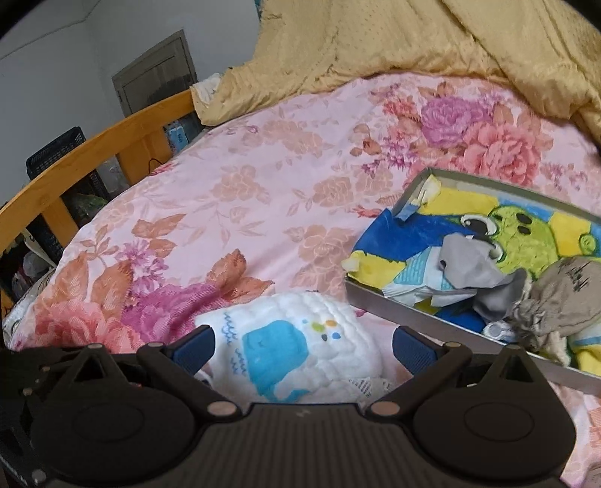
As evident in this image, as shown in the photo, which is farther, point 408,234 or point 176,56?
point 176,56

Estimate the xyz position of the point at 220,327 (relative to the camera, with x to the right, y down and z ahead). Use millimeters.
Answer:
(-58, 46, 184)

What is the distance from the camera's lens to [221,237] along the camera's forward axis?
29.0 centimetres

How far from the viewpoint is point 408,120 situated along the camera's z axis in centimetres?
41.3

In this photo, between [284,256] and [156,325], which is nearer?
[156,325]

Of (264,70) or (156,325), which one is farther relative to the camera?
(264,70)

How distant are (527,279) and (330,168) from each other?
0.983ft

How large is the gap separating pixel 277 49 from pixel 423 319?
850 mm

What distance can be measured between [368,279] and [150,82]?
1877 millimetres

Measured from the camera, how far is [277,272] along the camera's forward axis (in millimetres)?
281

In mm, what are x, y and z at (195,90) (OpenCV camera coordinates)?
(-254, -398, 526)

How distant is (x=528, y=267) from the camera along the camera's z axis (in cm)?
23.5

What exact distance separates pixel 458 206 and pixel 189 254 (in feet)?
1.117

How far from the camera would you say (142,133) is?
1.482 ft

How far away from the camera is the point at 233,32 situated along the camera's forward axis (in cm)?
91.2

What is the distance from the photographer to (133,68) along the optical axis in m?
1.258

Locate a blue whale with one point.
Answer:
(289, 352)

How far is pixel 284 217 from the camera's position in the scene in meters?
0.321
